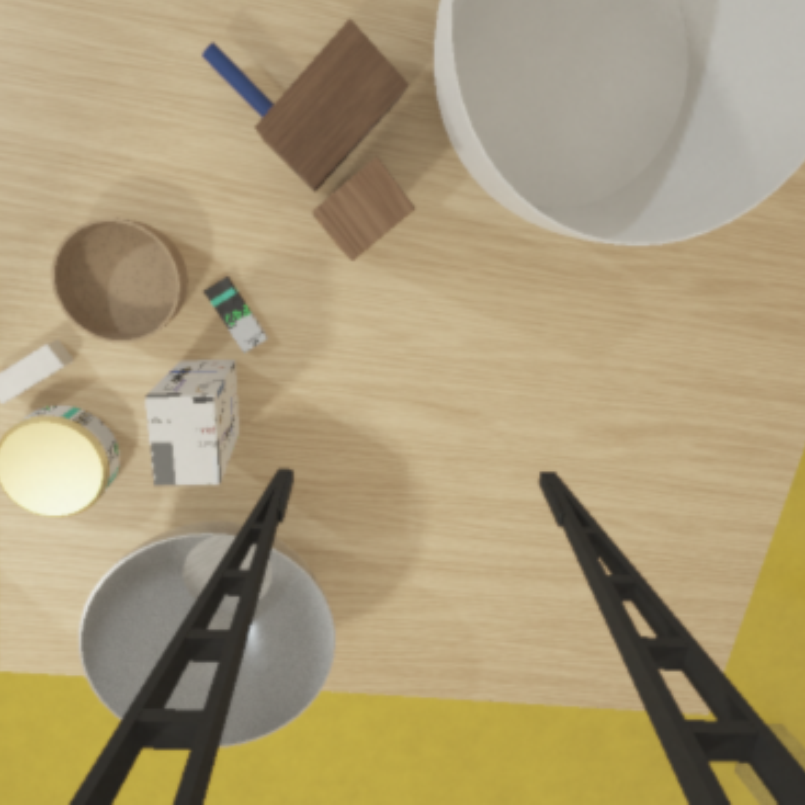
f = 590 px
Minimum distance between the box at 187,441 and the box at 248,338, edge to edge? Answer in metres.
0.01
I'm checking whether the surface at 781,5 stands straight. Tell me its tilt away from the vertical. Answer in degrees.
9
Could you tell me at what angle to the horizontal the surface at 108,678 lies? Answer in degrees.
77
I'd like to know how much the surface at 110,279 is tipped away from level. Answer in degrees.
0
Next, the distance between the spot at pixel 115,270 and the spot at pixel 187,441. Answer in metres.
0.16
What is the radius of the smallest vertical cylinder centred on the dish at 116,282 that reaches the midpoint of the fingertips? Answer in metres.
0.17
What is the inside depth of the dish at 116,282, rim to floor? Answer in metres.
0.03
